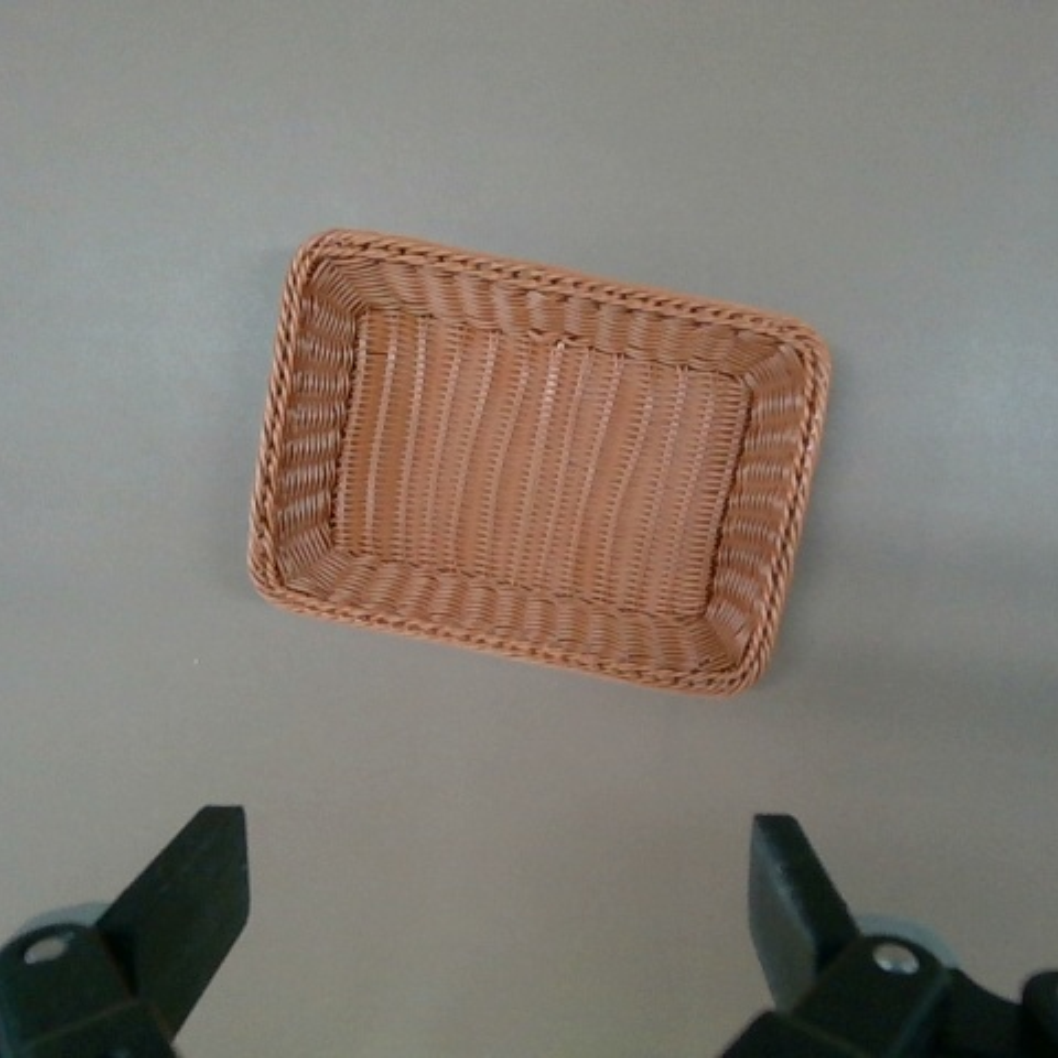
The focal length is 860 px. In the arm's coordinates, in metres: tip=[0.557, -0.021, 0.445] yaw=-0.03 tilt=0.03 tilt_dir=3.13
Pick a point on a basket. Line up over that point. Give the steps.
Basket: at (525, 461)
Going straight down, the gripper lands at: (561, 570)
Error right in the image: about -0.023 m
Error up in the image: about 0.077 m
Image right, in the arm's axes = (cos(yaw), sin(yaw)) = (cos(-0.03), sin(-0.03)) = (1.000, -0.030)
Image up, in the arm's axes = (-sin(yaw), cos(yaw)) = (0.030, 1.000)
Move = error right * image right + error up * image up = -0.023 * (1.000, -0.030) + 0.077 * (0.030, 1.000) = (-0.021, 0.078) m
New position = tip + move = (0.557, -0.021) + (-0.021, 0.078) = (0.536, 0.057) m
Length of the move = sqrt((-0.021)^2 + 0.078^2) = 0.081 m
Already lined up (within 0.02 m)? 0.081 >= 0.02, so no
